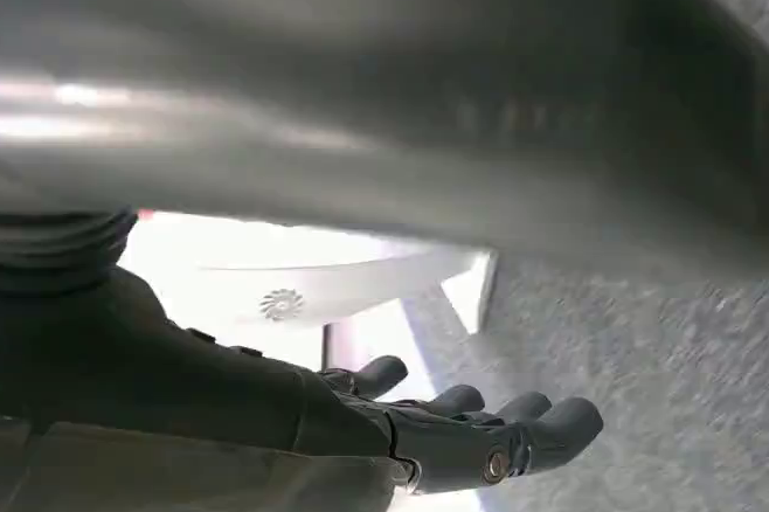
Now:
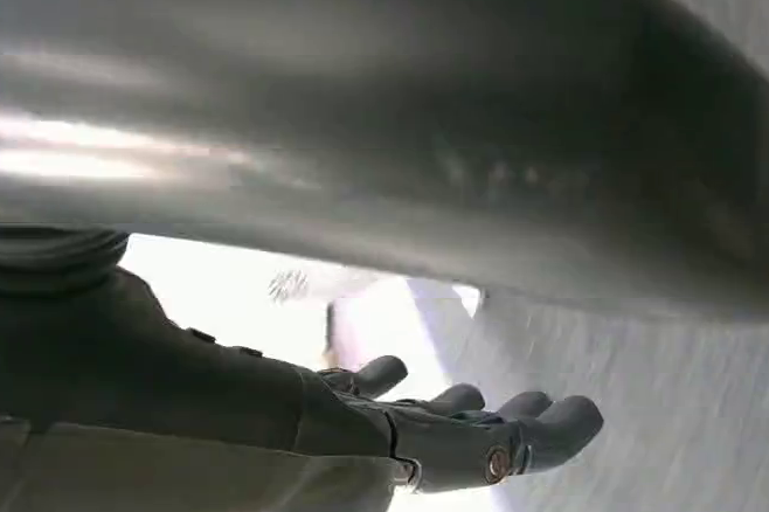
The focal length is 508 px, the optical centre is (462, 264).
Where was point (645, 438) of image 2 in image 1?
[652, 465]
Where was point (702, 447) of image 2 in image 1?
[714, 473]
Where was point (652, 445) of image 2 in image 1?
[660, 472]
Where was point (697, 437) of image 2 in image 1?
[708, 463]
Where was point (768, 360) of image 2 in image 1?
out of view
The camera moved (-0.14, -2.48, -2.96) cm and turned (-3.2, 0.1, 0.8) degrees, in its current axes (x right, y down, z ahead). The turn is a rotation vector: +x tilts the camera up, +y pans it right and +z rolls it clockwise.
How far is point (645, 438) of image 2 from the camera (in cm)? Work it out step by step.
In image 1: (652, 465)
Lens distortion: small
With the camera's turn undone = (652, 465) rotated by (3.2, -0.1, -0.8) degrees = (650, 430)
Shift in y = 430 - 438 = -8 px, too small to triangulate
Estimated depth ≈ 90.0 cm
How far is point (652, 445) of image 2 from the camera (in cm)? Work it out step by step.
In image 1: (660, 472)
Lens distortion: small
With the camera's turn undone = (660, 472) rotated by (3.2, -0.1, -0.8) degrees = (658, 437)
Shift in y = 437 - 445 = -8 px, too small to triangulate
Estimated depth ≈ 88.6 cm
